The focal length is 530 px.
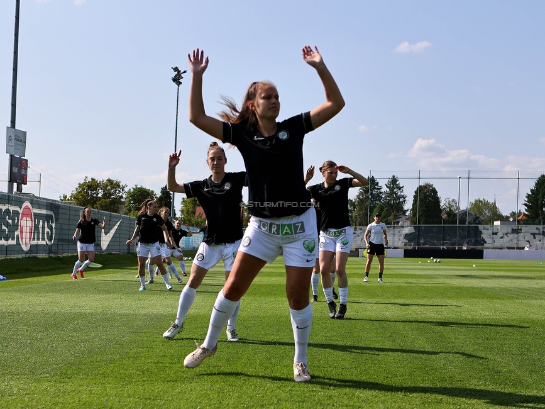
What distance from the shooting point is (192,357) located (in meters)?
4.01

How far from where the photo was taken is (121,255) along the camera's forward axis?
33743 mm

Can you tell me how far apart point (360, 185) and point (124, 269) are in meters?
16.0

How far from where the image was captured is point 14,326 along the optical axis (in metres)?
6.33

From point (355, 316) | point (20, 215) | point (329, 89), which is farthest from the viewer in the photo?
point (20, 215)

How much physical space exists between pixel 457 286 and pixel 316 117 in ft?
38.3

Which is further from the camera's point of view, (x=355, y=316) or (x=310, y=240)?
(x=355, y=316)

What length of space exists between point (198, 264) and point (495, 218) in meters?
72.4

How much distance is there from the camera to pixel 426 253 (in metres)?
44.3

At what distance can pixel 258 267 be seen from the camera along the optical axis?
12.9ft

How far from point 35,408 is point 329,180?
18.2 ft

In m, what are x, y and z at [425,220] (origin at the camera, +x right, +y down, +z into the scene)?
(15.00, 1.57, 51.37)

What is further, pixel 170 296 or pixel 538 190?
pixel 538 190

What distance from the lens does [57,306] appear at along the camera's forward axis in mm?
8467

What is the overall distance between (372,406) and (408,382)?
746 mm

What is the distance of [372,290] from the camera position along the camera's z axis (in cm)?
1279

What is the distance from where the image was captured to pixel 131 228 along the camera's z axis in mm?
38314

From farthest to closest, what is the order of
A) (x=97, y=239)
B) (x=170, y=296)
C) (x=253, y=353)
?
(x=97, y=239), (x=170, y=296), (x=253, y=353)

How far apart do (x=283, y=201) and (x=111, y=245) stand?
103ft

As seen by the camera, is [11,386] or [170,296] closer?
[11,386]

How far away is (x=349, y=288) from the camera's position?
13262mm

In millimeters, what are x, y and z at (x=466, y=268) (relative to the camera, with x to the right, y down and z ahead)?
(9091, 3024, 24538)

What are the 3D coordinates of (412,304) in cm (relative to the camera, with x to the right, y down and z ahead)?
(260, 186, 976)
